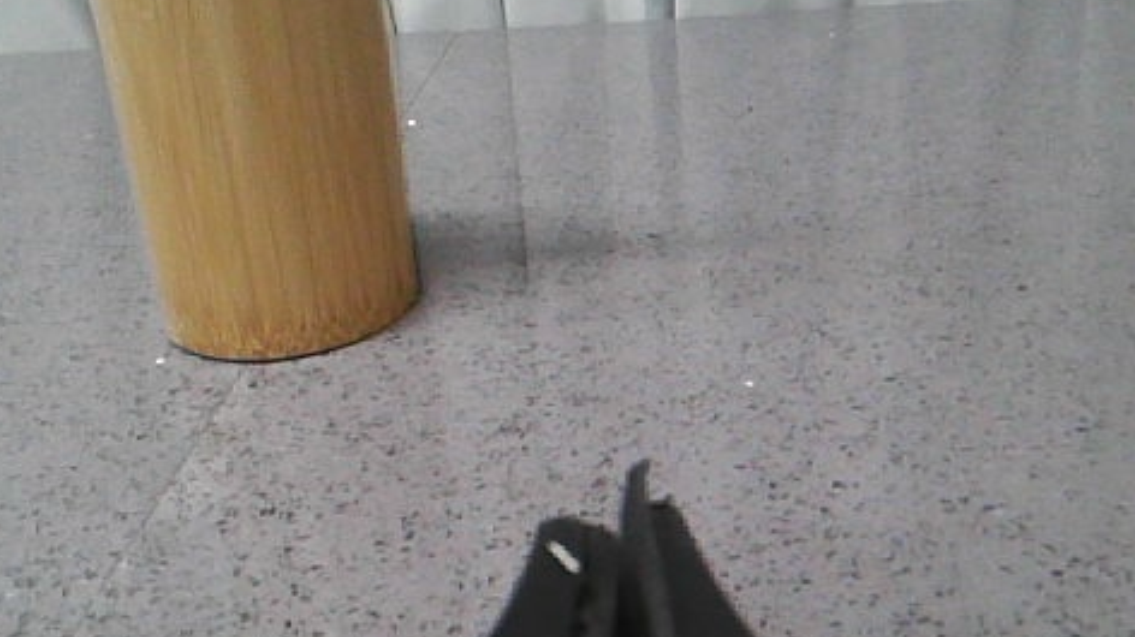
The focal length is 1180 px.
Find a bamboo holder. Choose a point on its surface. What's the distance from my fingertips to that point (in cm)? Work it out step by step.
Where the fingertips would meet: pixel (621, 604), depth ≈ 11.7 cm
Bamboo holder: pixel (239, 1), depth ≈ 31.1 cm
Forward = object depth - fingertip depth = 31.1 - 11.7 = 19.4 cm
Right of the fingertips ≈ -9.5 cm
Down from the fingertips ≈ -10.5 cm
Total distance = √(forward² + right² + down²) = √(19.4² + (-9.5)² + (-10.5)²) = 24.0 cm
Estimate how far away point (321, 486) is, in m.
0.29
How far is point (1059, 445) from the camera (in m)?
0.29
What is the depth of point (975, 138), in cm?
50.2
